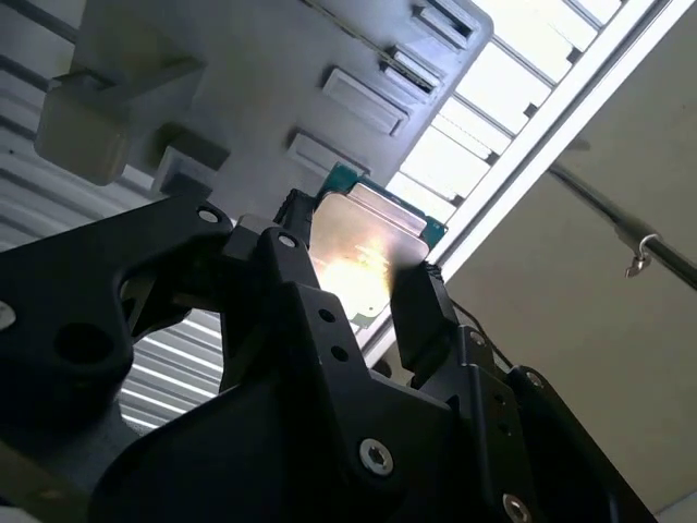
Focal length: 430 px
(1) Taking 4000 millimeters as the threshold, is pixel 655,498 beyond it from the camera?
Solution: No.
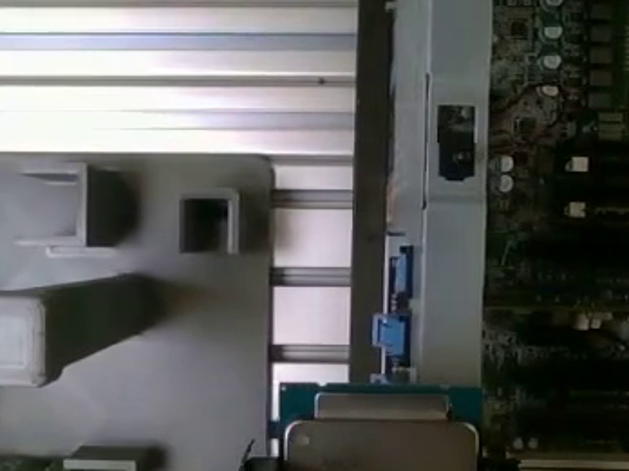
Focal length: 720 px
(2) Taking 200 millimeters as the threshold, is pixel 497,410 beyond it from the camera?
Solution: Yes.
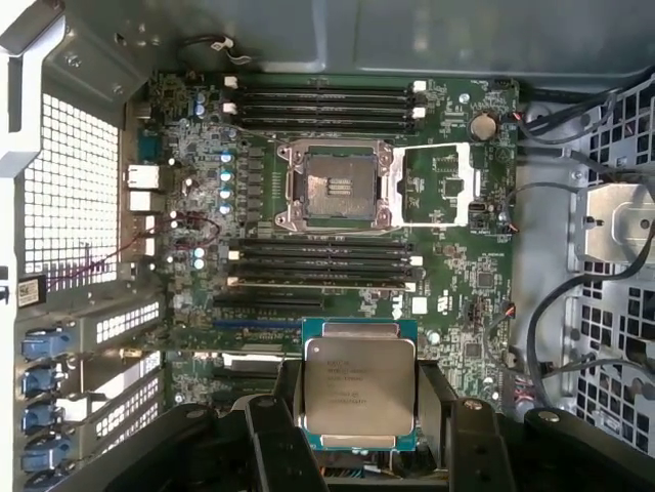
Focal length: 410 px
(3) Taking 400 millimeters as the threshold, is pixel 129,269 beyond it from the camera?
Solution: No.
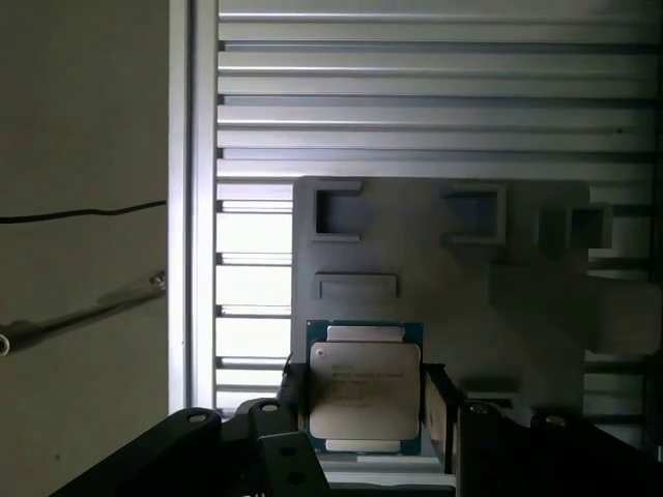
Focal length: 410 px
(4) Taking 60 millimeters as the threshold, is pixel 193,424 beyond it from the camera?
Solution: Yes.
